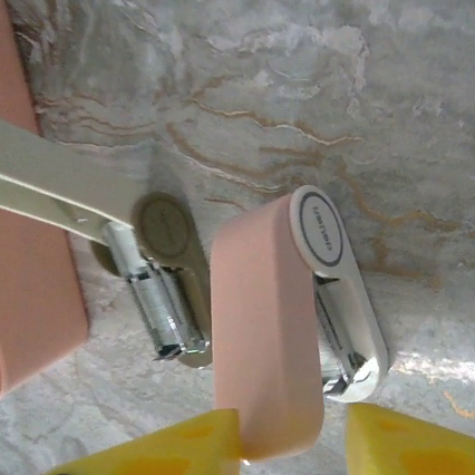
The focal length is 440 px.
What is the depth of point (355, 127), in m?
0.12
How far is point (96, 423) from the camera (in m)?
0.23
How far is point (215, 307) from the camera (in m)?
0.11
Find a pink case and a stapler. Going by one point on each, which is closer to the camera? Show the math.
Pink case: pixel (9, 316), depth ≈ 17.0 cm
Stapler: pixel (299, 339), depth ≈ 10.2 cm
Comparison: 10.2 < 17.0
Answer: stapler
